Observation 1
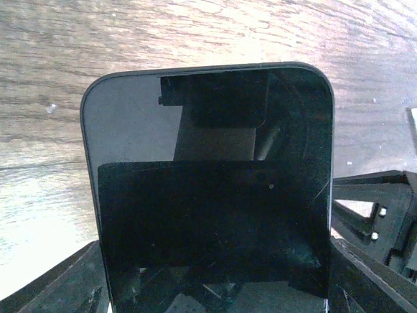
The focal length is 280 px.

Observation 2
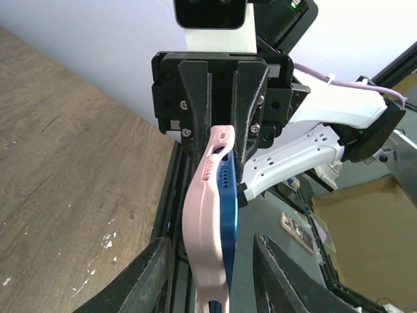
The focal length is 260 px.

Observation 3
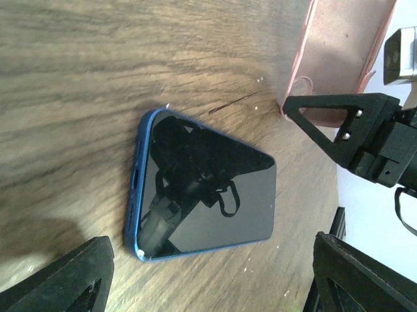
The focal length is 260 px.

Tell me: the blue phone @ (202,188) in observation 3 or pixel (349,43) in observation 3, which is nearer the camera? Of the blue phone @ (202,188) in observation 3 and pixel (349,43) in observation 3, the lower depth value goes to the blue phone @ (202,188) in observation 3.
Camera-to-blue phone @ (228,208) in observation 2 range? The depth of the blue phone @ (228,208) in observation 2 is 8.4cm.
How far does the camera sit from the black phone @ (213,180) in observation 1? The black phone @ (213,180) in observation 1 sits 8.5cm from the camera.
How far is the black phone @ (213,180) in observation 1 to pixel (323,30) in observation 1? In the real scene, the black phone @ (213,180) in observation 1 and pixel (323,30) in observation 1 are separated by 23.4cm, point to point.
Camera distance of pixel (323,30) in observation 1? The camera is separated from pixel (323,30) in observation 1 by 25.3cm.
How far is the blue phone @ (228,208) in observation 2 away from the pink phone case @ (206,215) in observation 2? The blue phone @ (228,208) in observation 2 and the pink phone case @ (206,215) in observation 2 are 0.9cm apart.
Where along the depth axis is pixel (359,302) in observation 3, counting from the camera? In camera coordinates, pixel (359,302) in observation 3 has a depth of 6.6cm.
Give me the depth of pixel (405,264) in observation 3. The scene depth at pixel (405,264) in observation 3 is 60.0cm.
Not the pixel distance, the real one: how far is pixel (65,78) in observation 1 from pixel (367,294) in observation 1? Pixel (65,78) in observation 1 and pixel (367,294) in observation 1 sit about 16.8cm from each other.
